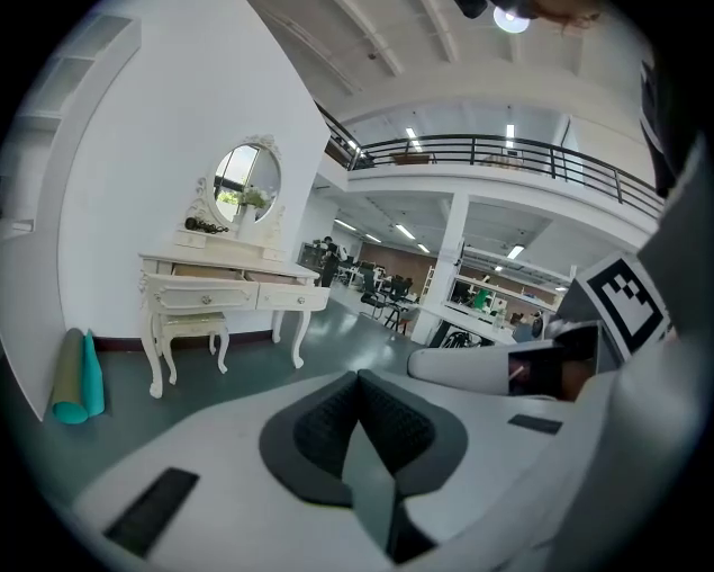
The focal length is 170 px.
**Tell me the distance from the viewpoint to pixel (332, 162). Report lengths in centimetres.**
302.1 cm, roughly.

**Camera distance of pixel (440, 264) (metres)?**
It's roughly 2.349 m from the lens.

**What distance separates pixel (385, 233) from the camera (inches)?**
203.5 in.

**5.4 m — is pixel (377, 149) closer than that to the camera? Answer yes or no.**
Yes.

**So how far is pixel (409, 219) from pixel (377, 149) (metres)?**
2.086 m

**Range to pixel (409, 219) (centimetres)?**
The depth is 461.1 cm.

